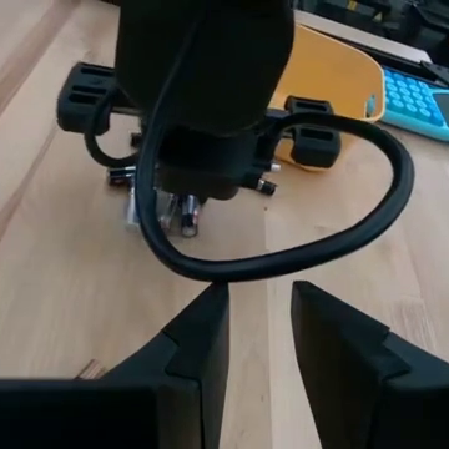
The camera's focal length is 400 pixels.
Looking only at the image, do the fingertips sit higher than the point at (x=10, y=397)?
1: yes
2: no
1
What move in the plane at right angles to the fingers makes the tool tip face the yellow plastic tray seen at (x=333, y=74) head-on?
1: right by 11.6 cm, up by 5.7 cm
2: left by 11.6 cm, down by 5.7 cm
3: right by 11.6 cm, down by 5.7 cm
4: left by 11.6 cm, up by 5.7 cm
1
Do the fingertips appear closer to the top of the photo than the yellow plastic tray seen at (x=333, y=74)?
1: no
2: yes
1
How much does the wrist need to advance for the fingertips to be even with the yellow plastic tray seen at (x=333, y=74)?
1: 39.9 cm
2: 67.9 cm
1
